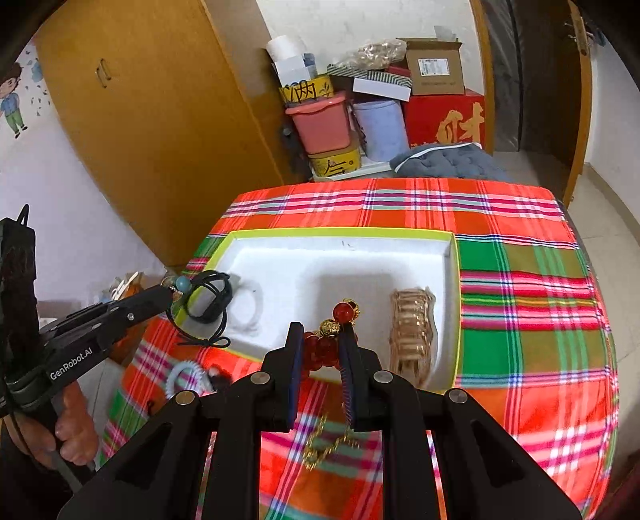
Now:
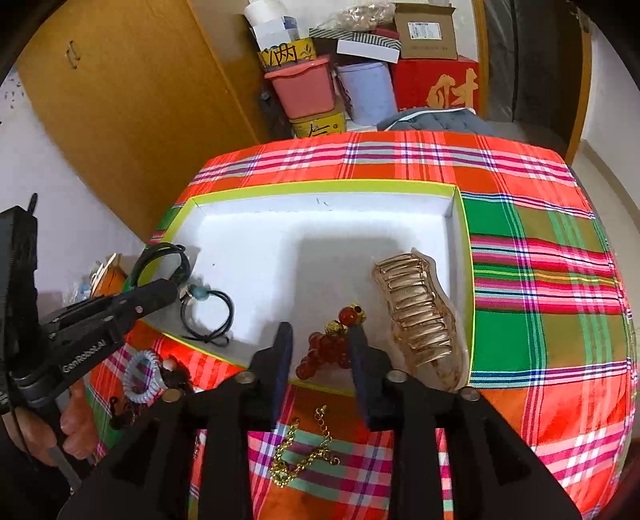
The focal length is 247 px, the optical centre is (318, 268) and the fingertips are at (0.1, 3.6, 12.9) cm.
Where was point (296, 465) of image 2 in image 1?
[324, 450]
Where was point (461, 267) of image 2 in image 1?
[453, 297]
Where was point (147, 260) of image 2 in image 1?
[198, 284]
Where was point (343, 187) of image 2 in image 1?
[363, 233]
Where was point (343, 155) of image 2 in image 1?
[363, 201]
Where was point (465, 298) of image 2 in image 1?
[455, 320]
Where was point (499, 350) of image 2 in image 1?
[482, 359]
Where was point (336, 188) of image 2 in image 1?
[358, 234]
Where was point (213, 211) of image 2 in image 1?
[249, 245]
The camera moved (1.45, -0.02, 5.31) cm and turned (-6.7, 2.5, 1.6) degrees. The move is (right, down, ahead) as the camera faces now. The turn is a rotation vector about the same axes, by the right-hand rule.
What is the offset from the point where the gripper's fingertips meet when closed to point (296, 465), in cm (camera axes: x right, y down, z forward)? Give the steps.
In image 1: (324, 450)
Lens distortion: too large to triangulate
Estimated depth ≈ 11.6 cm
Right of the camera ≈ -1.3 cm
Down from the camera ≈ 12.2 cm
From the fingertips = (right, down, depth) − fingertips = (-1.3, 12.2, 11.6) − (0.1, 3.6, 12.9) = (-1.4, 8.6, -1.3) cm
Between the fingers? no
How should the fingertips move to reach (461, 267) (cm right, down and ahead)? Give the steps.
In image 1: (453, 297)
Lens distortion: large, but it has little effect on this depth
Corrected for the turn = (453, 297) rotated by (6.7, -2.5, -1.6) degrees = (439, 264)
Parallax in x = 439 − 461 = -22 px
Pixels from centre = 439 − 318 = 121 px
Depth = (focal length × move right − pixels from centre × move ahead) / parallax = (247 × 1.45 − 121 × 5.31) / (-22) = (358.15 − 642.51) / (-22) = -284.36 / (-22) = 12.9 cm
Right of the camera ≈ 8.5 cm
Down from the camera ≈ -0.1 cm
From the fingertips = (right, down, depth) − fingertips = (8.5, -0.1, 12.9) − (0.1, 3.6, 12.9) = (8.4, -3.7, 0.0) cm
Between the fingers? no
